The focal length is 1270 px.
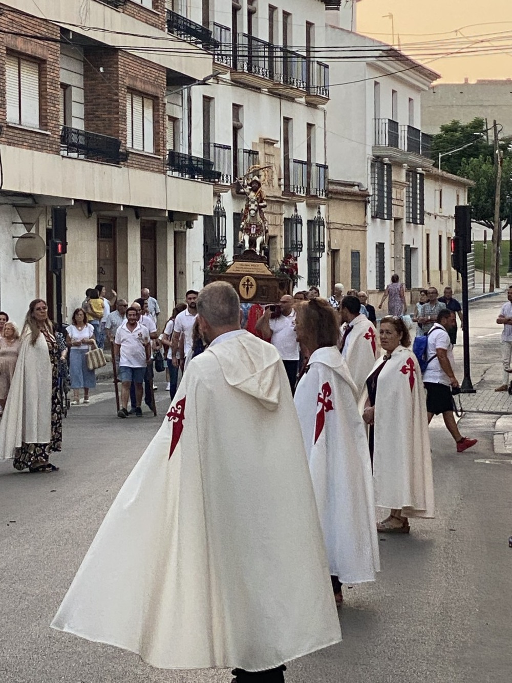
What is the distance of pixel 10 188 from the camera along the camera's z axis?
81.0 ft

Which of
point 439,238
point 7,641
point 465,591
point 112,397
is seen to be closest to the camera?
point 7,641

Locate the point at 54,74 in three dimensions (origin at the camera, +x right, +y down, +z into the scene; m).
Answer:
(-4.27, -5.64, 26.95)

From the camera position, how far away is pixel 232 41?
3903 centimetres

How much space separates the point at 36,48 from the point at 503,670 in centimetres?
2204

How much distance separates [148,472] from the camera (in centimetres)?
548

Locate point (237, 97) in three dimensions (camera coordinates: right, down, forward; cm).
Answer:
(-57, -749, 3919)

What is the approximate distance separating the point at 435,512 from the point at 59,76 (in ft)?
62.4

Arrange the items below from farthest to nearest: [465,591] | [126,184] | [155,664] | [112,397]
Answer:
[126,184] → [112,397] → [465,591] → [155,664]

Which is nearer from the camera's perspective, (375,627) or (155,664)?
(155,664)

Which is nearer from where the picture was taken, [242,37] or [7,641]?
[7,641]

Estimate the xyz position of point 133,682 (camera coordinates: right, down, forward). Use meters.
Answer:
(-0.57, 1.58, 5.92)

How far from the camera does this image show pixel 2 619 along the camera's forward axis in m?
6.96

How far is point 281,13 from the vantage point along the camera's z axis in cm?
4269

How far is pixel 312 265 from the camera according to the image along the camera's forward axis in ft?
149

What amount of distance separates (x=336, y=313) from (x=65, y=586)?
2.33 metres

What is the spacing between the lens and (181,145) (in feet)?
117

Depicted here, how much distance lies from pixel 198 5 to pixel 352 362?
27.2 metres

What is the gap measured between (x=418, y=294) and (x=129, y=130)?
1130 inches

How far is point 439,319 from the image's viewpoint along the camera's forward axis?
1480 cm

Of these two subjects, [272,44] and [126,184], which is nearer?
[126,184]

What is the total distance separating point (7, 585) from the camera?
777 cm

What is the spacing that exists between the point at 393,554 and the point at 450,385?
17.9 feet
